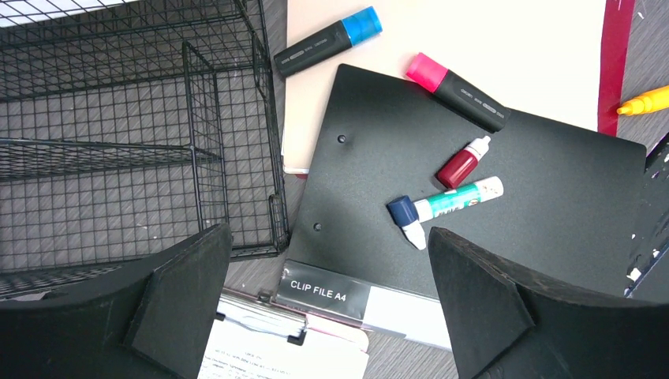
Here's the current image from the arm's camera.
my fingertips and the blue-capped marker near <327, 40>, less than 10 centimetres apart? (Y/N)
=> N
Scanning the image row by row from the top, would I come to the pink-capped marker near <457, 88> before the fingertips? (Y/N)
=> Y
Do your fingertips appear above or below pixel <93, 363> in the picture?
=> Above
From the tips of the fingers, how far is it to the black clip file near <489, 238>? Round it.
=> 23 centimetres
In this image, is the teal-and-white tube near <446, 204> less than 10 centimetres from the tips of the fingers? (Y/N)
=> N
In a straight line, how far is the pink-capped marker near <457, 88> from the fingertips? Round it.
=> 24 centimetres
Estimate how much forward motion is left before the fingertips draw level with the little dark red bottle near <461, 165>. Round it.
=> 14 centimetres
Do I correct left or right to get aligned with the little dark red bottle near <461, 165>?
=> Right
